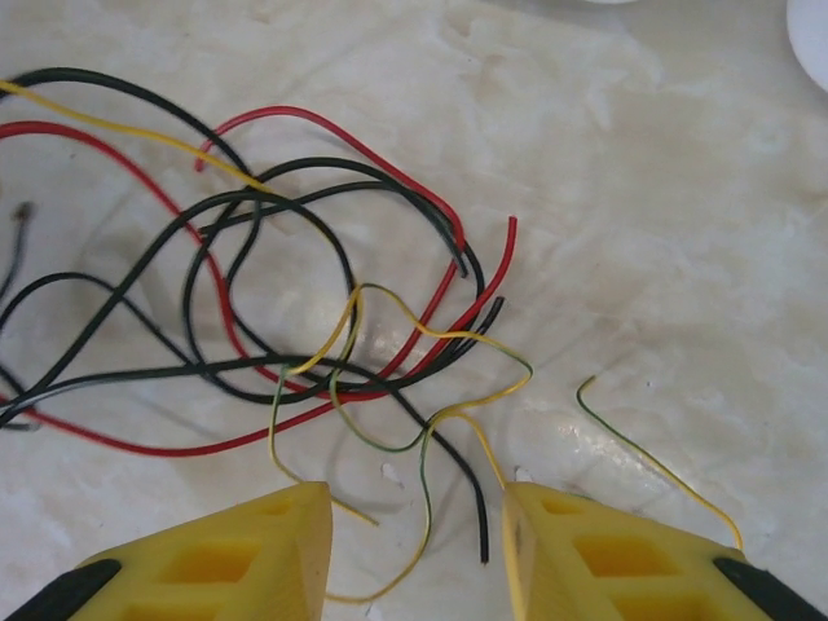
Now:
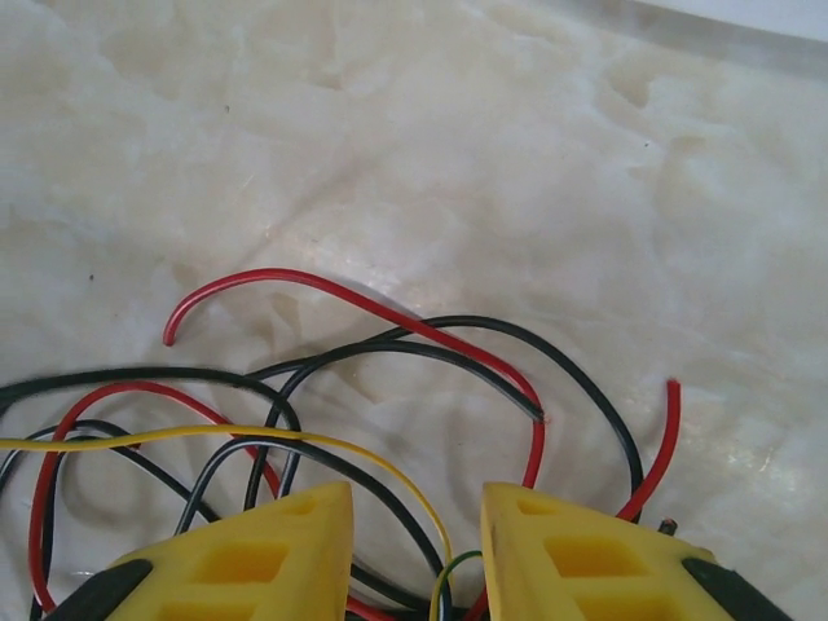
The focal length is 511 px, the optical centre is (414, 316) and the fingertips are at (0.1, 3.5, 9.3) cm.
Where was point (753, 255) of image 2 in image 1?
[535, 127]
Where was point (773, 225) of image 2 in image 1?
[546, 109]
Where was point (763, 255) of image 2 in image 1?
[542, 127]
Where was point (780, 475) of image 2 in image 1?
[559, 267]
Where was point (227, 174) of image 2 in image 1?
[184, 79]
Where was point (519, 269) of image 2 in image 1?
[388, 139]
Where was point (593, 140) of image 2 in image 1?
[436, 56]
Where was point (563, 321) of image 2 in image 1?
[417, 172]
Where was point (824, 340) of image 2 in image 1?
[578, 179]
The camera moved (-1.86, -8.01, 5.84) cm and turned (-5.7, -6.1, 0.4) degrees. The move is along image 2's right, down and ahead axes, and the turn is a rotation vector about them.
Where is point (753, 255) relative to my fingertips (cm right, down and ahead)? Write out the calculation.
Match in image 1: (535, 127)
Lens distortion: small
Without the rotation = (535, 127) rotated by (5.7, 6.1, -0.4) degrees = (599, 58)
Parallax in y = 58 - 255 = -197 px
Pixels from centre = 58 - 316 = -258 px
Depth = (focal length * move down - pixels from centre * move ahead) / parallax = (511 * (-8.01) - (-258) * 5.84) / (-197) = (-4093.11 - (-1506.72)) / (-197) = -2586.39 / (-197) = 13.1 cm
Right of the camera = (x - centre x) * depth / focal length = (753 - 414) * 13.1 / 511 = 8.7 cm
Down from the camera = (y - centre y) * depth / focal length = (255 - 316) * 13.1 / 511 = -1.6 cm
From the fingertips = (right, down, depth) - fingertips = (8.7, -1.6, 13.1) - (0.1, 3.5, 9.3) = (8.6, -5.1, 3.8) cm
Between the fingers? no
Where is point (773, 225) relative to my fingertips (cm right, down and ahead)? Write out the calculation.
Match in image 1: (546, 109)
Lens distortion: small
Without the rotation = (546, 109) rotated by (5.7, 6.1, -0.4) degrees = (612, 37)
Parallax in y = 37 - 225 = -188 px
Pixels from centre = 37 - 316 = -279 px
Depth = (focal length * move down - pixels from centre * move ahead) / parallax = (511 * (-8.01) - (-279) * 5.84) / (-188) = (-4093.11 - (-1629.36)) / (-188) = -2463.75 / (-188) = 13.1 cm
Right of the camera = (x - centre x) * depth / focal length = (773 - 414) * 13.1 / 511 = 9.2 cm
Down from the camera = (y - centre y) * depth / focal length = (225 - 316) * 13.1 / 511 = -2.3 cm
From the fingertips = (right, down, depth) - fingertips = (9.2, -2.3, 13.1) - (0.1, 3.5, 9.3) = (9.1, -5.8, 3.8) cm
Between the fingers? no
